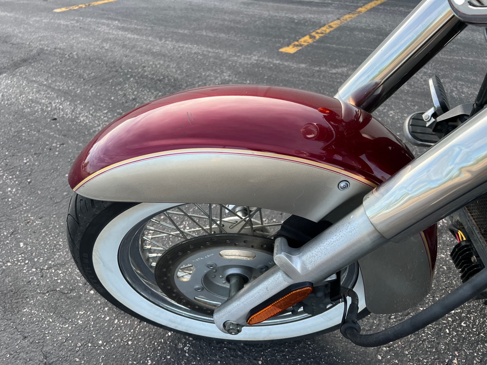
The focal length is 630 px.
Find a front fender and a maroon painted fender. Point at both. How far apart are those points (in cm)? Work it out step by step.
Front fender: at (261, 166), depth ~ 117.9 cm
Maroon painted fender: at (253, 131), depth ~ 119.4 cm
Gap in the image plane ~ 6.8 cm
Depth gap = 119.4 - 117.9 = 1.5 cm
Straight-line distance = sqrt(gap in the image plane**2 + depth gap**2) = sqrt(6.8**2 + 1.5**2) = 7.0 cm
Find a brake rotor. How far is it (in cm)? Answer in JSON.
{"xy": [211, 267], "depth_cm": 148.2}
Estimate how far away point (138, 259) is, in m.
1.540
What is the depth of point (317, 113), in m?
1.246
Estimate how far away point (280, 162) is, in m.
1.175
